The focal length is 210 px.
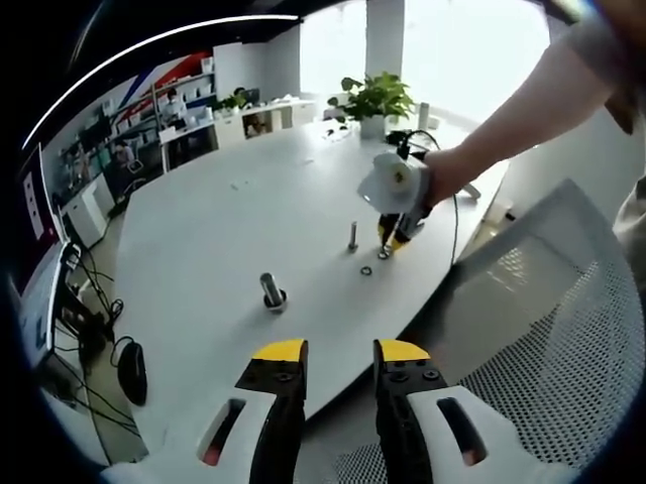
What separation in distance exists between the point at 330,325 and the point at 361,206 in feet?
0.984

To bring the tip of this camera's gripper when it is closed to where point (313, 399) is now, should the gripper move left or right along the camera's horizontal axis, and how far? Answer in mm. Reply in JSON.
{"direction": "left", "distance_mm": 26}

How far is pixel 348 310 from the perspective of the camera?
0.296 meters

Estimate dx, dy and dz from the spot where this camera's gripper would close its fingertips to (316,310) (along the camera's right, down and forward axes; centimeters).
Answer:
(-2.8, 4.2, 17.2)

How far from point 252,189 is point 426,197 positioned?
483mm

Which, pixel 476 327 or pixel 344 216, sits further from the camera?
pixel 344 216

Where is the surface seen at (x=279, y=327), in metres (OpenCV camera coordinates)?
(-0.082, 0.113, 0.274)

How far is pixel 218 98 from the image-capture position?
360.8cm

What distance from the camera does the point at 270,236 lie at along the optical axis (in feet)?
1.354

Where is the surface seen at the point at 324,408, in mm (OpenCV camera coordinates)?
(-16, 194, 199)

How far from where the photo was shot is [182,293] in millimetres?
303

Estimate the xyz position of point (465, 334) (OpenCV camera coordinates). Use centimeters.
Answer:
(18.9, 13.1, 25.6)

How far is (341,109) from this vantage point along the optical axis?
85.1cm

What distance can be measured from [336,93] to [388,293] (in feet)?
12.294

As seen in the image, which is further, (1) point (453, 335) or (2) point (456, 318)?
(2) point (456, 318)

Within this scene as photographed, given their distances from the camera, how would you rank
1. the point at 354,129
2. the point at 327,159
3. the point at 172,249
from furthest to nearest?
the point at 354,129 → the point at 327,159 → the point at 172,249

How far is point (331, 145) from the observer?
2.786 feet

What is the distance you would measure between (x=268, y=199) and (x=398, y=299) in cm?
39.8

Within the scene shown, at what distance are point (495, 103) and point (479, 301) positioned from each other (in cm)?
245.1

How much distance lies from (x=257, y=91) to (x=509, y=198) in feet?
13.650

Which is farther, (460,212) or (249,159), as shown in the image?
(249,159)

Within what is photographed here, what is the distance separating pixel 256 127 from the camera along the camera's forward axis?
3.479 metres

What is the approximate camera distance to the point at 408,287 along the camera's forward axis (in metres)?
0.323

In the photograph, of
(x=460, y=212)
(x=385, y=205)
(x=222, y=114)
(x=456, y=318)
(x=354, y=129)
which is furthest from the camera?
(x=222, y=114)

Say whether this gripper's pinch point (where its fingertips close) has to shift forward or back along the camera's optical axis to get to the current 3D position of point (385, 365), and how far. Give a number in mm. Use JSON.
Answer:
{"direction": "back", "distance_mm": 44}

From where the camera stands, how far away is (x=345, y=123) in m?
0.865

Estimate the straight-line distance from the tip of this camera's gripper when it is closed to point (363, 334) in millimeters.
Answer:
164
